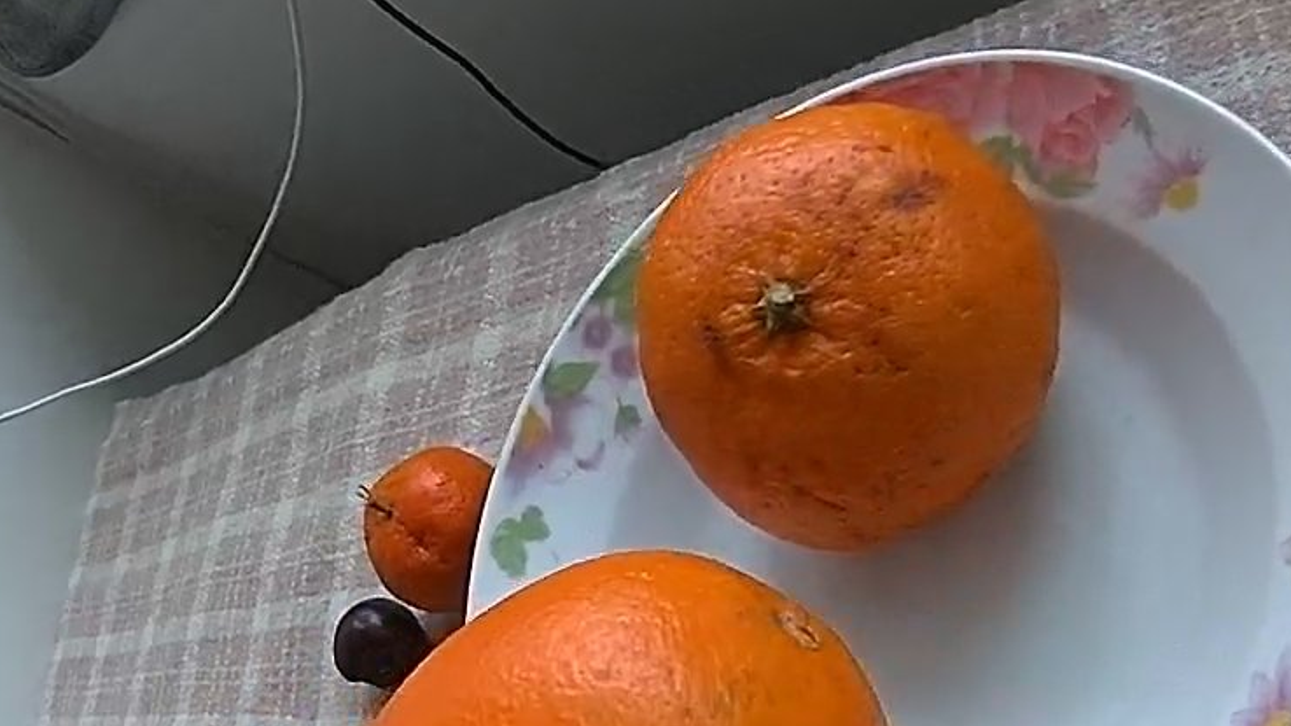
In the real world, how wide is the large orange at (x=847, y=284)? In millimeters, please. 69 mm
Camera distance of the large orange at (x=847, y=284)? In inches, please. 5.9 in
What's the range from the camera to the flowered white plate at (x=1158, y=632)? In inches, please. 6.0 in
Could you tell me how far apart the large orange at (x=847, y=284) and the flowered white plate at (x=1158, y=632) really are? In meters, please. 0.073 m
